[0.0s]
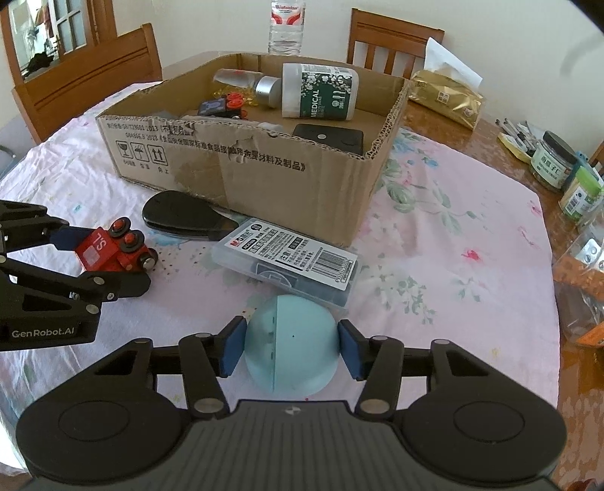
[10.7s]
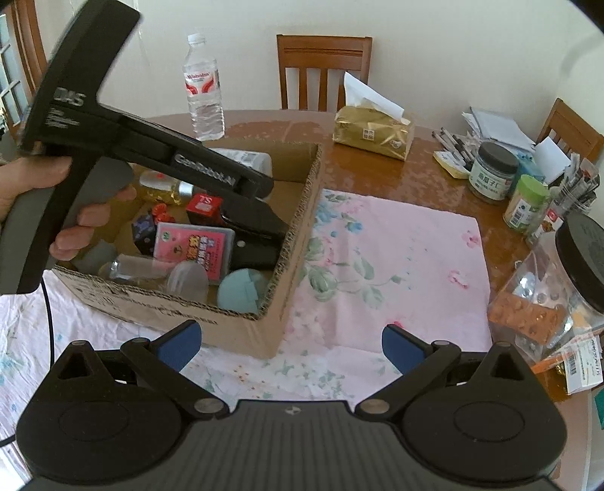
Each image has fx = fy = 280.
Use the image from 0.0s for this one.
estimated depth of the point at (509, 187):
0.275 meters
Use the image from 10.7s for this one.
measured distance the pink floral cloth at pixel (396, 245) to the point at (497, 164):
0.216 meters
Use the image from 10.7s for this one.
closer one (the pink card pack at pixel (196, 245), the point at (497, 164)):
the pink card pack at pixel (196, 245)
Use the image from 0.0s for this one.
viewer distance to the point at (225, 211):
0.219 meters
